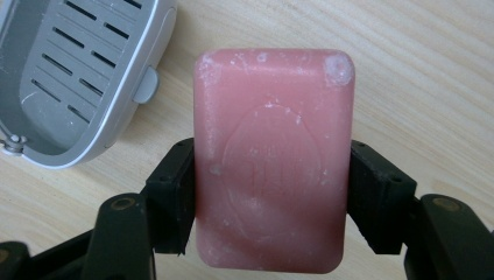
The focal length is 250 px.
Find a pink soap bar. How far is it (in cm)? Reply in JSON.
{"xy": [273, 95], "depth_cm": 7.6}
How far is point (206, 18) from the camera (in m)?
0.167
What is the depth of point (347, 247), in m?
0.188
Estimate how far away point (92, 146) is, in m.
0.124
